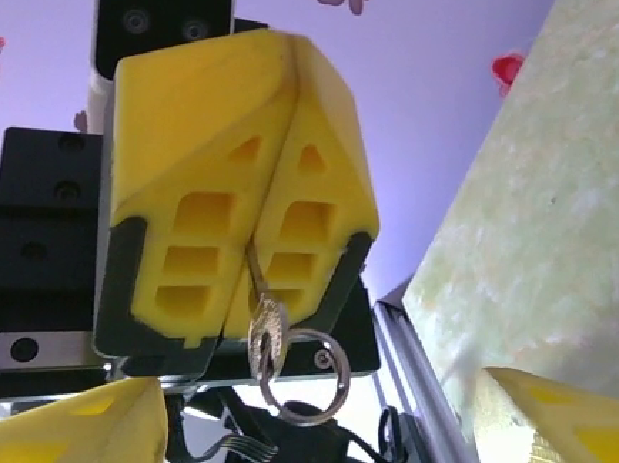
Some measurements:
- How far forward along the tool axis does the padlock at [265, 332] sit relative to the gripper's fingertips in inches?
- Along the gripper's pointing direction, the padlock at [265, 332] lies ahead of the fingertips by 0.9 inches.
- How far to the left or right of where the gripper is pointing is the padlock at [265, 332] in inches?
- The sideways correction needed to align the end effector with the padlock at [265, 332] is 0.4 inches left.
